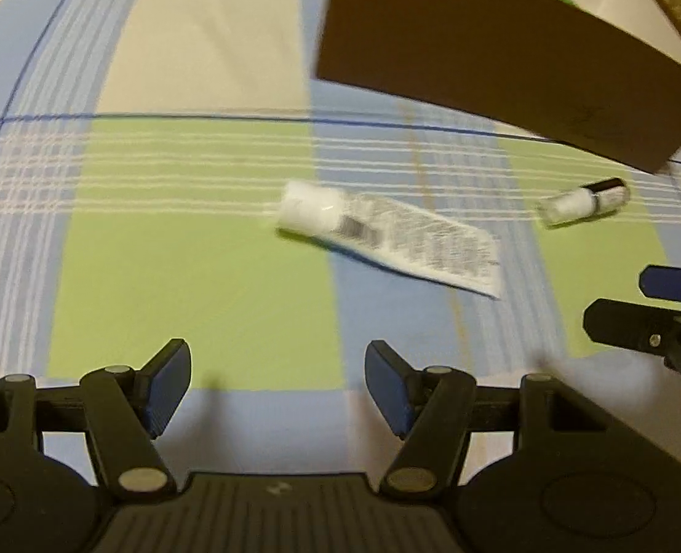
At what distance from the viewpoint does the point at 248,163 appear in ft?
0.888

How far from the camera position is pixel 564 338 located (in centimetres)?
26.7

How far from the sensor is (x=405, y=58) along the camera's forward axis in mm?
289

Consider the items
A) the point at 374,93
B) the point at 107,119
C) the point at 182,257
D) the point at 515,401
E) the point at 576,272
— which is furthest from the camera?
the point at 374,93

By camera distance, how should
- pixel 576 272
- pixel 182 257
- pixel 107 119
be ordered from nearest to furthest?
pixel 182 257, pixel 107 119, pixel 576 272

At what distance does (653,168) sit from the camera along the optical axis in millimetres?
358

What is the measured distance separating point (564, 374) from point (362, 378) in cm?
13.1

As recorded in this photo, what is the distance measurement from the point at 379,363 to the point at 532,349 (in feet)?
0.540

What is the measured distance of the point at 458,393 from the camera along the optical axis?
0.313 feet

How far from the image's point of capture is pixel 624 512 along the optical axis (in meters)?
0.051

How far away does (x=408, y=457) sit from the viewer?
0.233 ft

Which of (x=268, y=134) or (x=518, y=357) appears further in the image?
(x=268, y=134)

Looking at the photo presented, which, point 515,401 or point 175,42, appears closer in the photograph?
point 515,401

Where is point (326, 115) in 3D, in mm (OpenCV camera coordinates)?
(-8, -110, 301)

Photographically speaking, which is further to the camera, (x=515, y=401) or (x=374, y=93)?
(x=374, y=93)

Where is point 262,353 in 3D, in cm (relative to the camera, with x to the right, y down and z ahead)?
(-3.8, 3.9, 22.4)

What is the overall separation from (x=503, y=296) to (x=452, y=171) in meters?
0.093

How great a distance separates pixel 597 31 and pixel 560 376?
0.224 metres

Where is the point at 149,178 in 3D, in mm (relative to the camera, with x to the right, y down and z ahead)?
(-112, -58, 251)

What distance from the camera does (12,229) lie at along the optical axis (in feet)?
0.709

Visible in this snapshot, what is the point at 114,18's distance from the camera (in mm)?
302

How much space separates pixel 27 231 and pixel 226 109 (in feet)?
0.498

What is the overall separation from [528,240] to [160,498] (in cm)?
28.6
